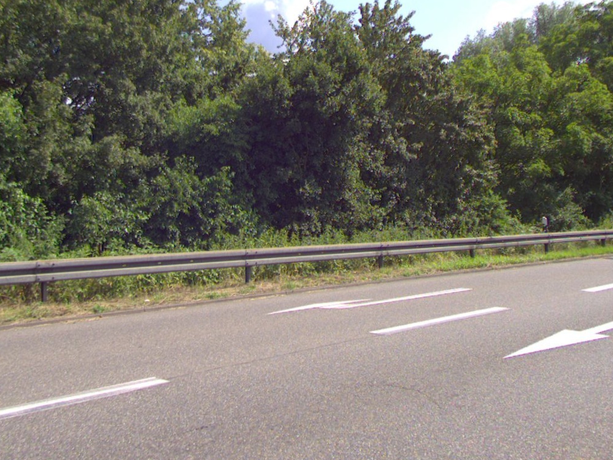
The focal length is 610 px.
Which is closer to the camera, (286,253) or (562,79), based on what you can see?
(286,253)

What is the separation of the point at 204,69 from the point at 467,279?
43.4ft

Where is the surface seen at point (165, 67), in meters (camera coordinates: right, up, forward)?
(-4.71, 5.25, 19.77)

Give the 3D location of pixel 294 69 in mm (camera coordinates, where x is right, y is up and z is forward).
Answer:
(-345, 4425, 17266)

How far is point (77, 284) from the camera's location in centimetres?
1000

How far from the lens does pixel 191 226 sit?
14.7m

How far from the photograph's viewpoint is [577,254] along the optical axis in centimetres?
1994

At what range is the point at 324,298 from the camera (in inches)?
418

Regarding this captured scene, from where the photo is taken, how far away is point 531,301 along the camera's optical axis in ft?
33.3

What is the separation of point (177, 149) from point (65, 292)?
7.79 metres

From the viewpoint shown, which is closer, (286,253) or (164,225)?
(286,253)

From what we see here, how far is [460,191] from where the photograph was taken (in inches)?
911

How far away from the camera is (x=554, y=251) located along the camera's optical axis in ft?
64.4

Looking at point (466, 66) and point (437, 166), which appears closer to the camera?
point (437, 166)

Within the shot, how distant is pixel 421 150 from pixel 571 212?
35.2ft

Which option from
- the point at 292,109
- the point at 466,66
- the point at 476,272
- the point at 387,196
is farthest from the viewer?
the point at 466,66

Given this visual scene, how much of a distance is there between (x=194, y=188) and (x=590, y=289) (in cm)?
869

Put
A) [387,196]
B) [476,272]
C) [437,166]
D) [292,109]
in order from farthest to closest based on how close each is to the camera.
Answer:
[437,166] → [387,196] → [292,109] → [476,272]

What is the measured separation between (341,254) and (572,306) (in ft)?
15.7

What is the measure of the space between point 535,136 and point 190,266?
2406 cm

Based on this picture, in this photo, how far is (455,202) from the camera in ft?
77.2

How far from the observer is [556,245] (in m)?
21.5

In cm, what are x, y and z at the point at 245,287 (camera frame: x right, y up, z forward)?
(-112, -100, 1110)
